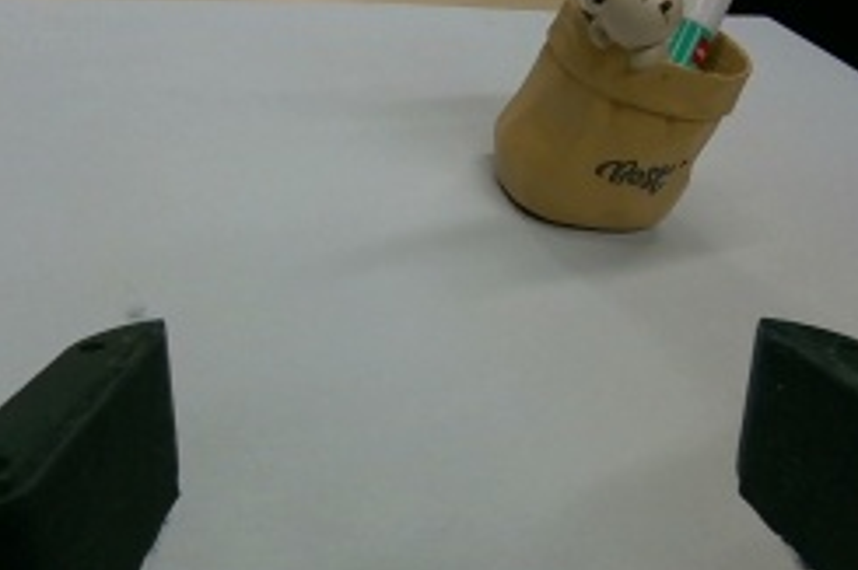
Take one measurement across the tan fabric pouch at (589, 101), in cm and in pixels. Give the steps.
Actual size: about 7.2 cm
Endpoints: (533, 69), (692, 159)
Size in the image = sqrt((692 - 533)^2 + (159 - 69)^2) = 183 px
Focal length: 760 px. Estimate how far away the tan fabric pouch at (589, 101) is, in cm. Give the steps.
Distance from the camera = focal length * actual size / size in the image = 760 * 7.2 / 183 = 29.9 cm
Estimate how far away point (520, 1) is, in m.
0.583
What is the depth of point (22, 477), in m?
0.064
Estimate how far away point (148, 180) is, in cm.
27.5
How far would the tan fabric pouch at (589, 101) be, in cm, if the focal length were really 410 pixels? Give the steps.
Distance from the camera = focal length * actual size / size in the image = 410 * 7.2 / 183 = 16.1 cm
